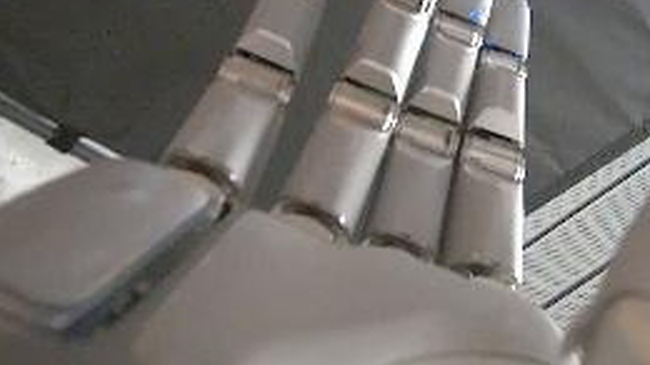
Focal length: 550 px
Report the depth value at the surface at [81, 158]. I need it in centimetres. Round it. About 75 cm from the camera.
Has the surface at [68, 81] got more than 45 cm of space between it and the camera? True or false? True.
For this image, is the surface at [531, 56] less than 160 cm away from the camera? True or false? True.
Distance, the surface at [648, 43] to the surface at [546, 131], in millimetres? Close to 175 mm.
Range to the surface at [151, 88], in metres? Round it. Approximately 0.68 m.
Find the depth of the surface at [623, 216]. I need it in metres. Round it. Looks like 1.32 m.
